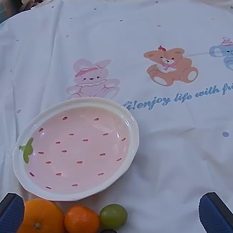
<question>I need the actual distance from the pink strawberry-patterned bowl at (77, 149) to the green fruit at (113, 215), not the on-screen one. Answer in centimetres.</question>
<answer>13.8 centimetres</answer>
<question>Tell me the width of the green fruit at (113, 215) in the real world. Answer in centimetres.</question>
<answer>3.3 centimetres</answer>
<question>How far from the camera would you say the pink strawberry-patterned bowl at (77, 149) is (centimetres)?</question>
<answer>34.4 centimetres</answer>
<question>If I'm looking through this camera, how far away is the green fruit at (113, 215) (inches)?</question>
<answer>9.4 inches</answer>
